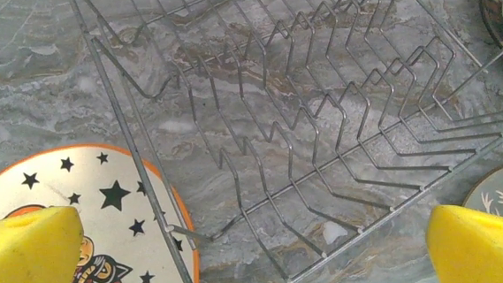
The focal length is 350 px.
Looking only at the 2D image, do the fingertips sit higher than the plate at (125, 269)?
yes

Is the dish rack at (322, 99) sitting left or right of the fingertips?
right

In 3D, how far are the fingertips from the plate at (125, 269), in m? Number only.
0.241

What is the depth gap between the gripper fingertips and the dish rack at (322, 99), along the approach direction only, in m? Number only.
0.265

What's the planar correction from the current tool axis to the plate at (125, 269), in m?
left by 0.104 and down by 0.179

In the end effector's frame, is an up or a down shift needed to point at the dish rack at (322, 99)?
down

